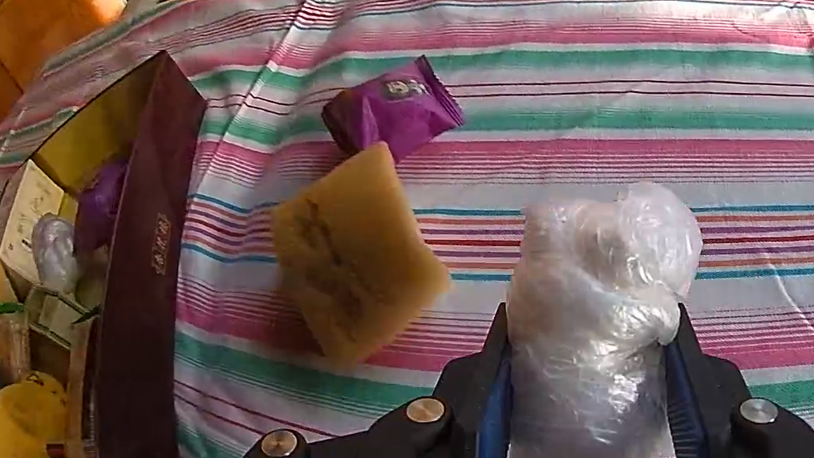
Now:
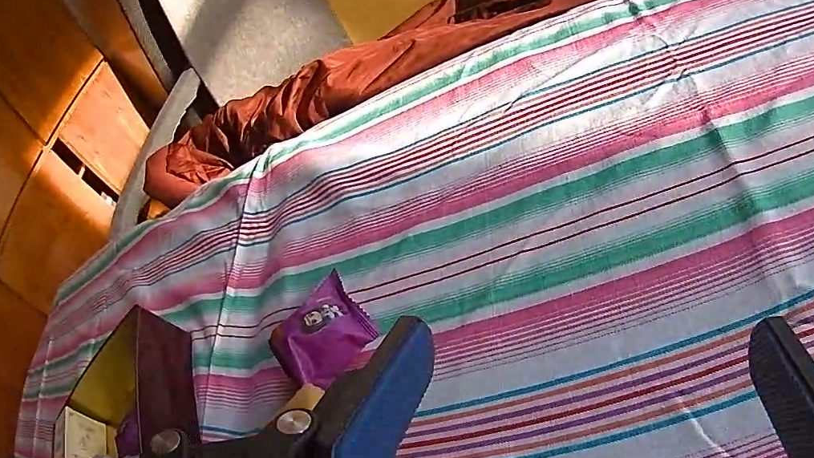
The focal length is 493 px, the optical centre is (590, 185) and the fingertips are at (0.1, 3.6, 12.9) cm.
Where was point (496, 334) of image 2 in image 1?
[592, 155]
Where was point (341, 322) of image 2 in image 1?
[426, 99]
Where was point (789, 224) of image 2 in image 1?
out of view
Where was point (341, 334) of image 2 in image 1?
[424, 110]
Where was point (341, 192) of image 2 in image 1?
out of view
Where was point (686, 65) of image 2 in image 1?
out of view
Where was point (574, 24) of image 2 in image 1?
out of view
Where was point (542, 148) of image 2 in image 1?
[660, 16]
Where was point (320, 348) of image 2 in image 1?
[394, 119]
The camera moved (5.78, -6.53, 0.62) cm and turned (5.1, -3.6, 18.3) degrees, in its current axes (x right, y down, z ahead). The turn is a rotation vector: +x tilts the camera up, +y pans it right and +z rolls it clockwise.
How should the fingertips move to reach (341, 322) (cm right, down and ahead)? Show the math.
Match in image 1: (426, 99)
Lens distortion: too large to triangulate
Depth by eye ≈ 21.8 cm
Right of the camera ≈ -12.5 cm
Down from the camera ≈ 6.9 cm
Offset = (right, down, depth) - fingertips = (-12.5, 6.9, 21.8) - (0.1, 3.6, 12.9) = (-12.6, 3.3, 8.9) cm
Between the fingers? no
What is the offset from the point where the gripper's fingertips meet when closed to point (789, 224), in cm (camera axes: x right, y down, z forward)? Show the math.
Match in image 1: out of view, so can't triangulate
Depth by eye ≈ 21.0 cm
Right of the camera ≈ 9.0 cm
Down from the camera ≈ 1.8 cm
Offset = (right, down, depth) - fingertips = (9.0, 1.8, 21.0) - (0.1, 3.6, 12.9) = (8.9, -1.8, 8.1) cm
Between the fingers? no
